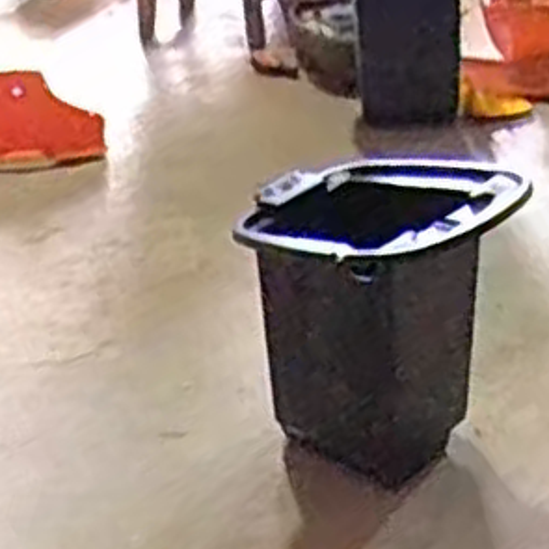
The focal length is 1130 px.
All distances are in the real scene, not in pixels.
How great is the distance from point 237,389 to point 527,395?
379mm

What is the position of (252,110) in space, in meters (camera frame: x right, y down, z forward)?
(-0.041, -0.326, 2.364)

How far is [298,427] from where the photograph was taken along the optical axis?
133.9 centimetres

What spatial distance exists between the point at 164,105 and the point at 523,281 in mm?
884

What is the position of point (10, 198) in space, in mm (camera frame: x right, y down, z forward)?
(-430, -121, 1960)

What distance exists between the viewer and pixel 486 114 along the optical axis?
2253 mm

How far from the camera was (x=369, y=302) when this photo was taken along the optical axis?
114.6 centimetres

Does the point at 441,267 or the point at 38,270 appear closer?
the point at 441,267

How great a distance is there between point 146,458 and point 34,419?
0.553 feet

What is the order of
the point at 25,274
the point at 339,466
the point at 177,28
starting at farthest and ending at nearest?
the point at 177,28
the point at 25,274
the point at 339,466

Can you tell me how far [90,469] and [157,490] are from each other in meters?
0.091

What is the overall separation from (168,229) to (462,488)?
2.495 ft

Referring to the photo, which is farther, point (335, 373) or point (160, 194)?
point (160, 194)

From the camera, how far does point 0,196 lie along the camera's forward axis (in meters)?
1.970

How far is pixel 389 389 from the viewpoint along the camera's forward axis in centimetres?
118.0

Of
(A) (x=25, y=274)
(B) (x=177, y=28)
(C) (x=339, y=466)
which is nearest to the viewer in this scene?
(C) (x=339, y=466)

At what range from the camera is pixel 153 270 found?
1.748m

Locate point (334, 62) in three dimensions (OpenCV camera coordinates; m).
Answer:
(0.125, -0.429, 2.387)

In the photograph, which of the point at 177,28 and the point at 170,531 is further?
the point at 177,28

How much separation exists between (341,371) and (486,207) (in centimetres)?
23.1

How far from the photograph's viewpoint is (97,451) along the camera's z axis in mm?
1406

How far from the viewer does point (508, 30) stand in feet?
7.977

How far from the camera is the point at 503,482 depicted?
1.320m
